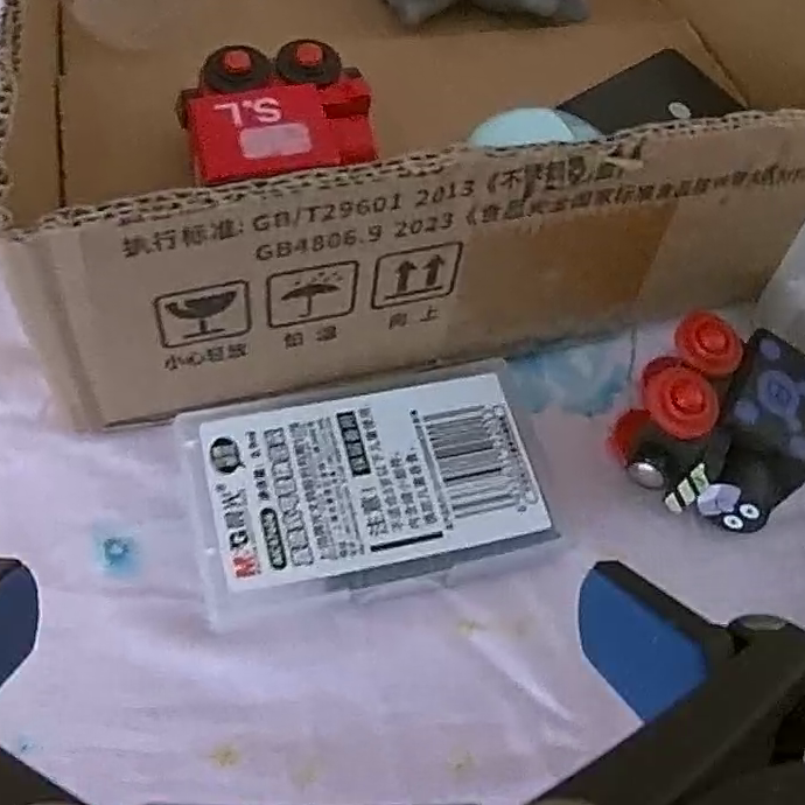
(1) From the viewpoint of someone looking back toward the camera, is the red toy on their right or left?
Solution: right
(2) Hit the red toy sideways toward the nearest side edge of the frame. Which way is that, right or left?
Solution: left
